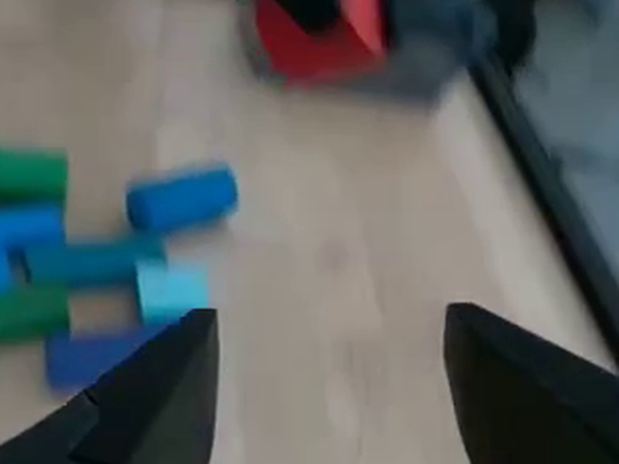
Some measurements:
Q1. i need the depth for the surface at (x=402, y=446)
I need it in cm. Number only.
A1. 34.3

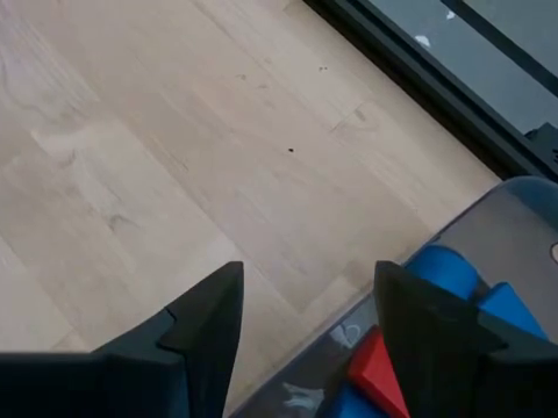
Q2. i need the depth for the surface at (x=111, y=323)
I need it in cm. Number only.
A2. 20.0

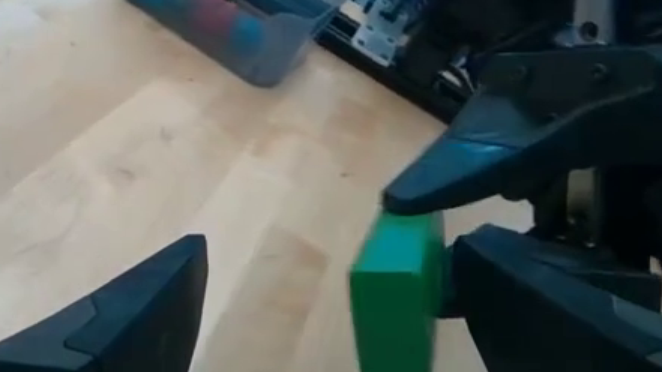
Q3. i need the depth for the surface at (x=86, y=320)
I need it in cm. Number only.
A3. 6.4

